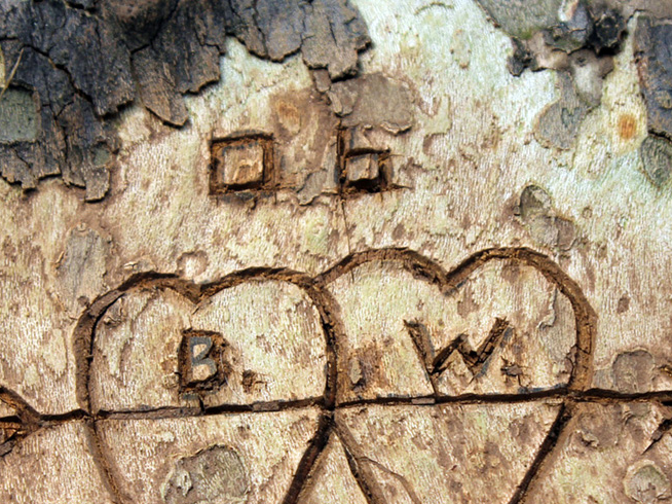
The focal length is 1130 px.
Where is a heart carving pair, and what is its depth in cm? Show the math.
Location: (321, 376)
Edge pixels: (90, 430), (588, 372)
Size in pixels = √((588 − 90)² + (430 − 372)²) = 501 px
True size ≈ 19.5 cm
Depth = focal length × true size ÷ size in pixels = 1130 × 19.5 ÷ 501 = 44.0 cm
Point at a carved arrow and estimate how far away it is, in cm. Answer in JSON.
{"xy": [36, 423], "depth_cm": 44.3}
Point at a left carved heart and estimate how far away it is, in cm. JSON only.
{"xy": [208, 411], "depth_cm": 44.2}
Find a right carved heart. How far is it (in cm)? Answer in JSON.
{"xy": [454, 391], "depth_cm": 43.6}
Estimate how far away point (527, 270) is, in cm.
44.2
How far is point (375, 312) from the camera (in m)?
0.44
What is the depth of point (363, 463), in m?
0.43
